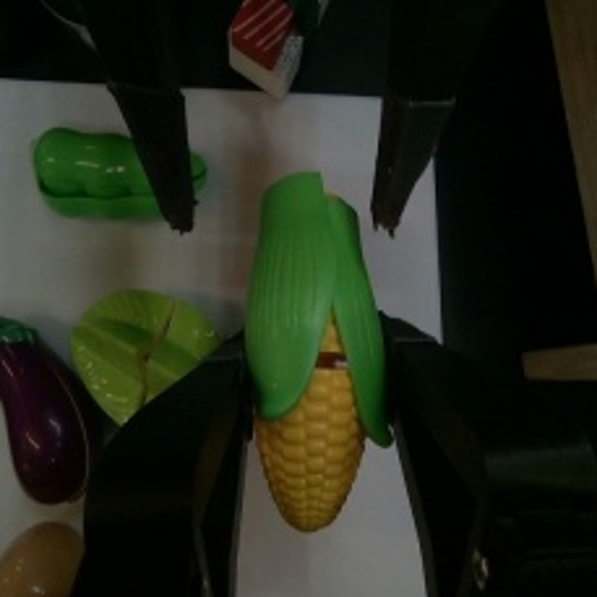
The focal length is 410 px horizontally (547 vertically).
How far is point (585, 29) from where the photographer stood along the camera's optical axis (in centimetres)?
18.8

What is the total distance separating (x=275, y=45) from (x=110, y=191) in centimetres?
10.5

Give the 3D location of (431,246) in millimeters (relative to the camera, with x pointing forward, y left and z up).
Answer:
(243, -79, 23)

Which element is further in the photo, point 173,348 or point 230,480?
point 173,348

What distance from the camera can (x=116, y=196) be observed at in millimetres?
208

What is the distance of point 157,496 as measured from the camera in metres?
0.07

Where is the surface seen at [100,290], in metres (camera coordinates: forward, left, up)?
(0.217, 0.106, 0.003)

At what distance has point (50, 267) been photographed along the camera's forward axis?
0.708 ft

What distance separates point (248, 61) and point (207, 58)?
33 millimetres

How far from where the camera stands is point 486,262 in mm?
246

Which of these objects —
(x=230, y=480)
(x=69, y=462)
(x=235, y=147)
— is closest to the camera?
(x=230, y=480)

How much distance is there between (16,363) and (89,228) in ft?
0.21

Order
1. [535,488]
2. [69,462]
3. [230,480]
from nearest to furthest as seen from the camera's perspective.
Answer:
[535,488] → [230,480] → [69,462]

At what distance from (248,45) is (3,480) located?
0.21 m

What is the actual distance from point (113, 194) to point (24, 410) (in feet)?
0.28

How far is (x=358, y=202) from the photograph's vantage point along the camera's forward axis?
0.24 metres

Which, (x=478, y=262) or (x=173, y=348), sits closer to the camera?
(x=173, y=348)

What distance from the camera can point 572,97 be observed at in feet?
0.64

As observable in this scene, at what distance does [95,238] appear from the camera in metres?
0.22

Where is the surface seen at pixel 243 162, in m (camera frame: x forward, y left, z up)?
(0.237, 0.032, 0.059)

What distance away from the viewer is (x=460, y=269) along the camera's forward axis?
0.24 m

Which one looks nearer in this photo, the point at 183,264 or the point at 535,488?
the point at 535,488
